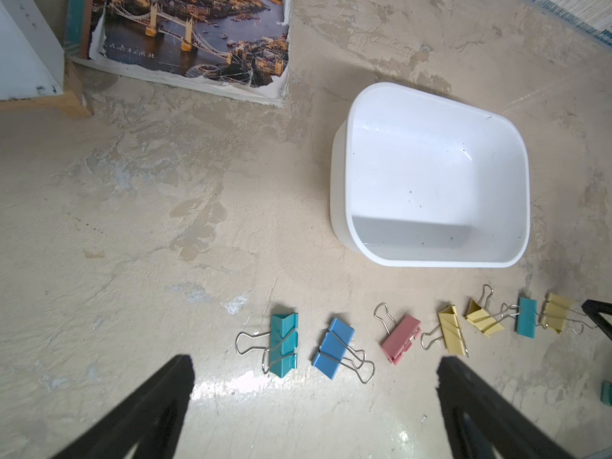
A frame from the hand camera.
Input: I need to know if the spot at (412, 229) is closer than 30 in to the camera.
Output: yep
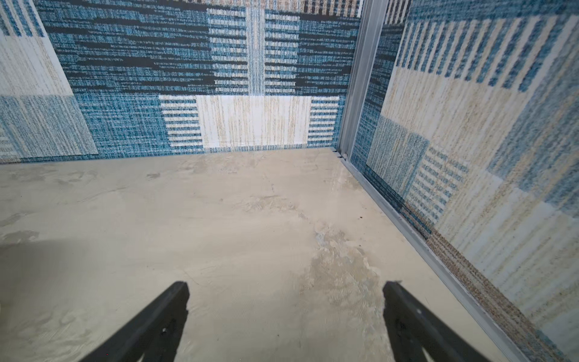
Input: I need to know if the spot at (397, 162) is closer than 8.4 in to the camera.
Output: nope
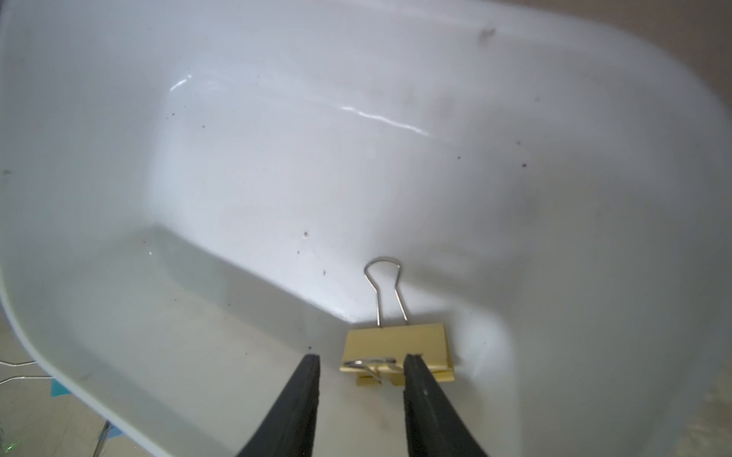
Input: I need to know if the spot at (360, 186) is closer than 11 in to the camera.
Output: yep
